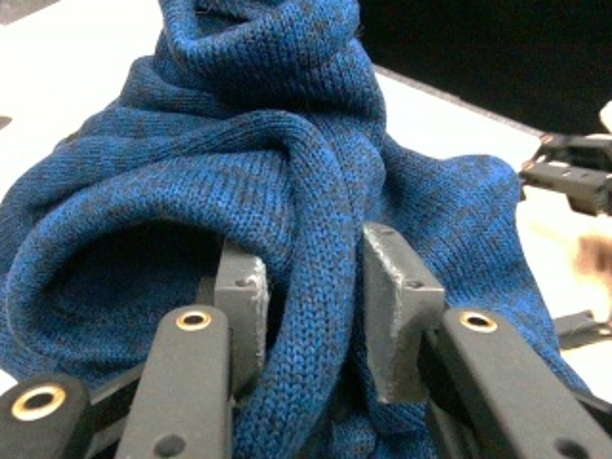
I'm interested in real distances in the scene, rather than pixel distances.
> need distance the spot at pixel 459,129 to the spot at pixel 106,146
approximately 36.6 cm
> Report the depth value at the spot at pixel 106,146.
approximately 10.0 cm
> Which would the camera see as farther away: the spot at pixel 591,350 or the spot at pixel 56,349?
the spot at pixel 591,350
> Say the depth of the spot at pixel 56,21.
approximately 38.3 cm
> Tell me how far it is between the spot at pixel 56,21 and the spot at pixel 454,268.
approximately 44.4 cm
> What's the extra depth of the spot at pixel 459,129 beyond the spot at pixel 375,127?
approximately 27.4 cm
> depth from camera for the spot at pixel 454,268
approximately 11.2 cm
